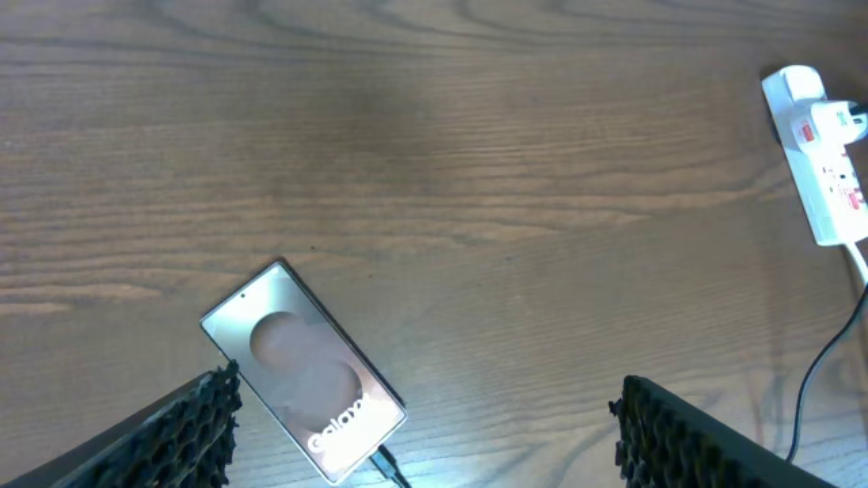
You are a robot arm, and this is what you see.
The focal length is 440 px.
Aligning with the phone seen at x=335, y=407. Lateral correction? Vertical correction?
Pointing the fingers straight at the phone calls for a shift of 7.9 cm to the left and 19.4 cm down.
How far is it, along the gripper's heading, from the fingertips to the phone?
The approach-axis offset between the TCP and the phone is 18.1 cm.
